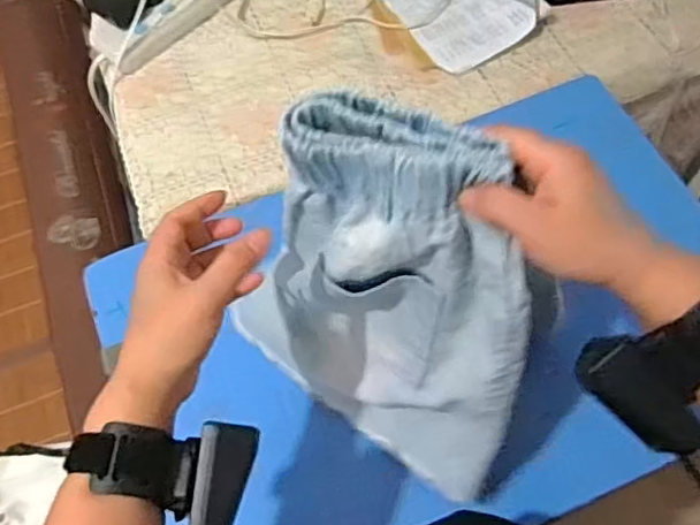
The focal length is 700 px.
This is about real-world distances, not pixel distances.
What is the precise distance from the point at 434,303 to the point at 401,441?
0.556 feet

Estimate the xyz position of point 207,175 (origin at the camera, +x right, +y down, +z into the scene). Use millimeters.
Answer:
(-160, -98, 785)

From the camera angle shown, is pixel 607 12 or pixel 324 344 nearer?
pixel 324 344

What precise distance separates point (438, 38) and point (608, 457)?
53.4 centimetres

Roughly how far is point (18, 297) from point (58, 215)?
149mm

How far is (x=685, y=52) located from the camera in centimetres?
84.8

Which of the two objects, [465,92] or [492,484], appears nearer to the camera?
[492,484]

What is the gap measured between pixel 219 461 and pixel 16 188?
0.968 metres

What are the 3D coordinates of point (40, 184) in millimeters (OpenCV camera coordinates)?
(-521, -131, 1178)

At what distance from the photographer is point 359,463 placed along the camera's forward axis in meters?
0.601

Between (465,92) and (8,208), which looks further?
(8,208)

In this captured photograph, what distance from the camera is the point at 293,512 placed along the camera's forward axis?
596 mm

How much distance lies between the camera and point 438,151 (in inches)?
15.14

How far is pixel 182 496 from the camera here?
14.77 inches

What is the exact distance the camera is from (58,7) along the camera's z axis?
4.549ft

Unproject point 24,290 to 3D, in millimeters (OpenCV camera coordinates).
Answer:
(-523, 45, 1124)

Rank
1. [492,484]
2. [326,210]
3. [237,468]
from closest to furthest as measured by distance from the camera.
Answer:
[237,468], [326,210], [492,484]

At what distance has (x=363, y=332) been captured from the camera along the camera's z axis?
0.567 metres

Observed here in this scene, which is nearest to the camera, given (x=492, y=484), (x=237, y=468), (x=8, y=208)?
(x=237, y=468)

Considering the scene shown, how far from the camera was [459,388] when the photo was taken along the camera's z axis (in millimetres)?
491

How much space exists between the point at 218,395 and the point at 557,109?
0.473 metres

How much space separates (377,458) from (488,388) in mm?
162

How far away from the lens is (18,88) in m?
1.273
